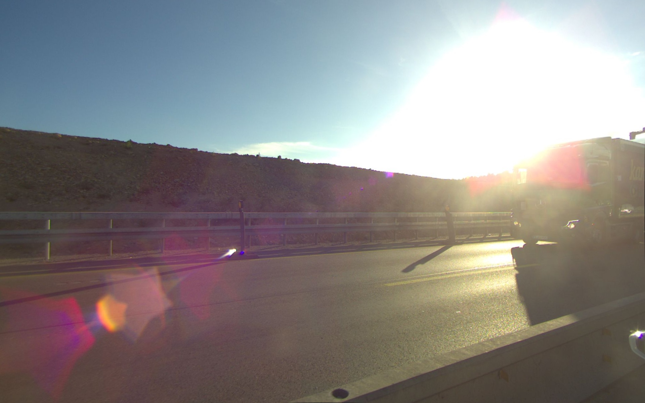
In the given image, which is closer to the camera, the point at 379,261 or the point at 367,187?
the point at 379,261

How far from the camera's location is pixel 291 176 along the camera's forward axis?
21.4 metres

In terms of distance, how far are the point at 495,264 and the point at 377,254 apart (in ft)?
9.70

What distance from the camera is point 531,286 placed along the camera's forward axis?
595 cm

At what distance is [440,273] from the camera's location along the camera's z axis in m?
6.87

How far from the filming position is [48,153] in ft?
49.2

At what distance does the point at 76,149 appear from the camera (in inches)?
629

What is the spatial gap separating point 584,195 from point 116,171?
19.4 metres

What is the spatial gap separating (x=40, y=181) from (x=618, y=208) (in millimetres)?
22966

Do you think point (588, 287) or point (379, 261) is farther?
point (379, 261)

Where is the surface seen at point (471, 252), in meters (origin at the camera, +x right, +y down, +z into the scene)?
(4.39, 1.40, 9.93)

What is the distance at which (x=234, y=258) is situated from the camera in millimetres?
8321

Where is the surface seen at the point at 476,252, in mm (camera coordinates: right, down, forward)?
(4650, 1413, 10134)

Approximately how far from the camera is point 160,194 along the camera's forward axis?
15044mm

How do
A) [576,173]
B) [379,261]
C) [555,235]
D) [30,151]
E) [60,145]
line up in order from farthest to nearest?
[60,145] > [30,151] > [576,173] > [555,235] > [379,261]

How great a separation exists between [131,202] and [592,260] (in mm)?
16291

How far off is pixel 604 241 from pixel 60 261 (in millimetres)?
17844

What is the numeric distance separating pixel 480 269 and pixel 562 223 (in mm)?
5983

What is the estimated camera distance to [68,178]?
46.6 ft

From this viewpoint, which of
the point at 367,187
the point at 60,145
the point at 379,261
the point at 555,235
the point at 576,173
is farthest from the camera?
the point at 367,187

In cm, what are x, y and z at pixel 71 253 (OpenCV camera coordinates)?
(-698, 130, 911)

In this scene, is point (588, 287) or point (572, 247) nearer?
point (588, 287)

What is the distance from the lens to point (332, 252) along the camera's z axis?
9.54 metres
